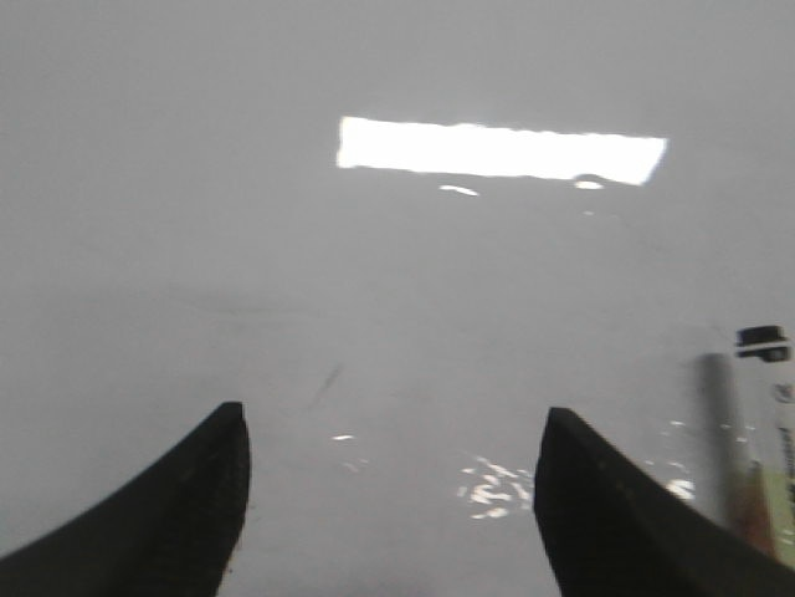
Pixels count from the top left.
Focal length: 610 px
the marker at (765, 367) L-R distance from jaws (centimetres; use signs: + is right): 11.8
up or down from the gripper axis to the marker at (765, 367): down
